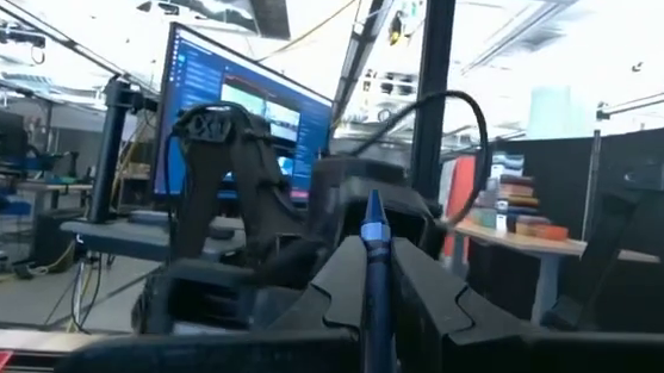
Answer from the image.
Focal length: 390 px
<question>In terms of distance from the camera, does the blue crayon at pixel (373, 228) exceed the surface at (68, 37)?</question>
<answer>no</answer>
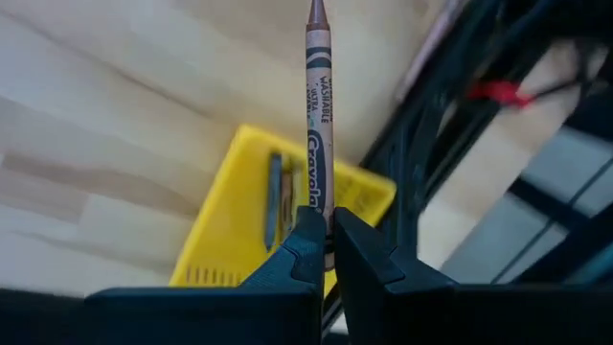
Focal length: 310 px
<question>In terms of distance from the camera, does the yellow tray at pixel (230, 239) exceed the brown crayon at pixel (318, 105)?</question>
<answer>yes</answer>
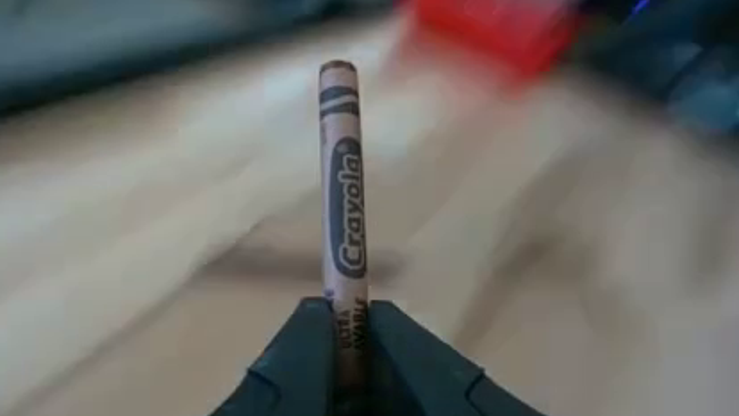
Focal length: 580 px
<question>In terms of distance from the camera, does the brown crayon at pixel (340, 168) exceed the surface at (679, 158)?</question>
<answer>no</answer>
